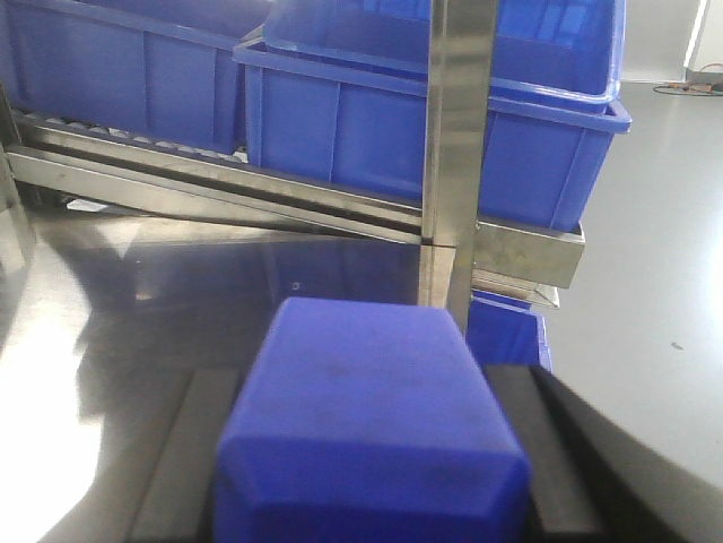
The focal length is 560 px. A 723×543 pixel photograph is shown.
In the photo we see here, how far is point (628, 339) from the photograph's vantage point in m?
1.53

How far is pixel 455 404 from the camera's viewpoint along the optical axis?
0.08m

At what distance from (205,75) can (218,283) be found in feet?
1.06

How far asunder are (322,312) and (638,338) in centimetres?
162.0

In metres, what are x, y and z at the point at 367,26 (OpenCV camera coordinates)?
(0.007, -0.343, 0.854)

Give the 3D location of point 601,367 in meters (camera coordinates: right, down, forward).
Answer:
(0.609, 0.293, 1.439)

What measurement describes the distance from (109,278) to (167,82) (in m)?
0.31

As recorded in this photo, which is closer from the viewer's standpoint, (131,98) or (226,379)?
(226,379)

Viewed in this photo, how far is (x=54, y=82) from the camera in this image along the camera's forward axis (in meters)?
0.78

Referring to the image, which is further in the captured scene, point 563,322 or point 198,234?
point 563,322

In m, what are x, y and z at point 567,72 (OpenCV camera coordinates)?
(0.306, -0.269, 0.844)

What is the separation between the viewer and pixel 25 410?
422 millimetres

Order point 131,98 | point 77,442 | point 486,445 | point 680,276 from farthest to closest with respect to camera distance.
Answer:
point 680,276
point 131,98
point 77,442
point 486,445

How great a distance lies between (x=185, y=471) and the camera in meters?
0.08

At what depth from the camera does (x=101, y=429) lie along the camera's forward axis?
0.41 metres

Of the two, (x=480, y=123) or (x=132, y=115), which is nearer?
(x=480, y=123)

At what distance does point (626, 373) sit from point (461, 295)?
96.5 cm

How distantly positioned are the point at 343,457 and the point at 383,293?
49.2cm

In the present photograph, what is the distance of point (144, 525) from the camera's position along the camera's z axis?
0.07 meters

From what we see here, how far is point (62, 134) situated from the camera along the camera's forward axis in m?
0.74

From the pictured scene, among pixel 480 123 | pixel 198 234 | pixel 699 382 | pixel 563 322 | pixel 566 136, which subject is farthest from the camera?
pixel 563 322

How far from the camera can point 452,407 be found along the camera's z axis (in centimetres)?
8.3

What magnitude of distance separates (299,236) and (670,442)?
1.02 m
